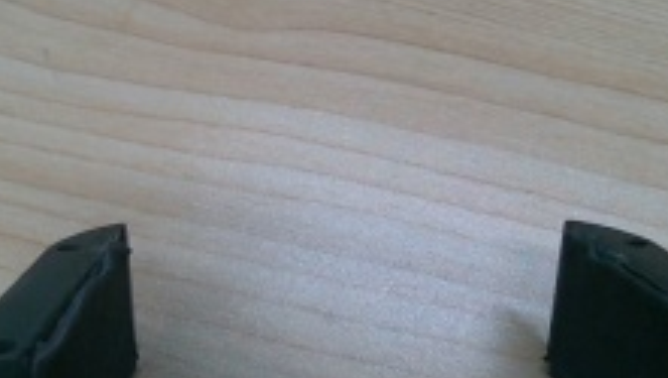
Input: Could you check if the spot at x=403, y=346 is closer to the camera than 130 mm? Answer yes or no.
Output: yes
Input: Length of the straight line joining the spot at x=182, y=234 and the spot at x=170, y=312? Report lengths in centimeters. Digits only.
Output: 1.5
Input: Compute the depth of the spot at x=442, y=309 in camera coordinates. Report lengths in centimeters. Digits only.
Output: 11.2
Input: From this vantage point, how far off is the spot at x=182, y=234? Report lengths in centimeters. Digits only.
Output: 11.6
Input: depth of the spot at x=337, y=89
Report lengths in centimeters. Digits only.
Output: 13.6
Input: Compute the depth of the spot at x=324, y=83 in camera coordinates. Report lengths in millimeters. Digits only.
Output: 137
